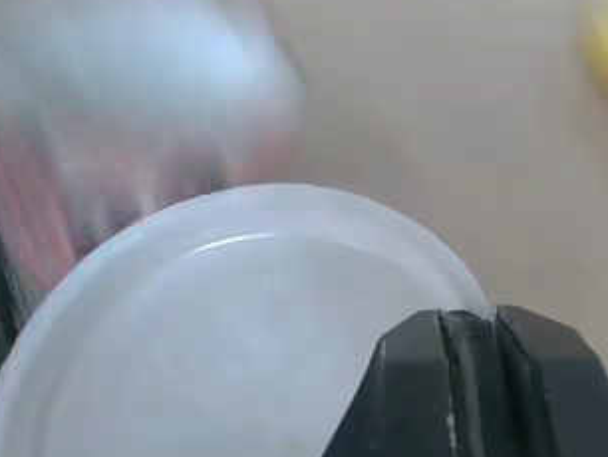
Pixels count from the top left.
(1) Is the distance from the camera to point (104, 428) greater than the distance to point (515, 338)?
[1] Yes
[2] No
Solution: [1] Yes
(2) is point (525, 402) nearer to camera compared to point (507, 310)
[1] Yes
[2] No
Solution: [1] Yes
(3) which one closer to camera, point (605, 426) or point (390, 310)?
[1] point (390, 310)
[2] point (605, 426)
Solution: [2] point (605, 426)
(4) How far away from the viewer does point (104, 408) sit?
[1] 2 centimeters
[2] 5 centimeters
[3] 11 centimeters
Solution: [3] 11 centimeters
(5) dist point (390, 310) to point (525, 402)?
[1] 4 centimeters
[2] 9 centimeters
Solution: [1] 4 centimeters
